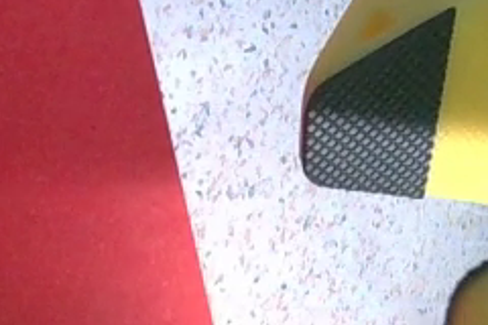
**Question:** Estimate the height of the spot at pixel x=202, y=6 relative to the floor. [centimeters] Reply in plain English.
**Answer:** It's 0.0 centimetres up.

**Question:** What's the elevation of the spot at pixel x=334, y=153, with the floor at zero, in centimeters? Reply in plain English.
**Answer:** It's 6.4 centimetres up.

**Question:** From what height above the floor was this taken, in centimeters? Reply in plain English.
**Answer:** It's 11.2 centimetres up.

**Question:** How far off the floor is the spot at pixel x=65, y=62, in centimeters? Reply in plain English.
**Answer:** It's 5.4 centimetres up.

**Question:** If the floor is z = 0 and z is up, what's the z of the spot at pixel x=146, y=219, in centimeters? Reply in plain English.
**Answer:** It's 5.8 centimetres up.

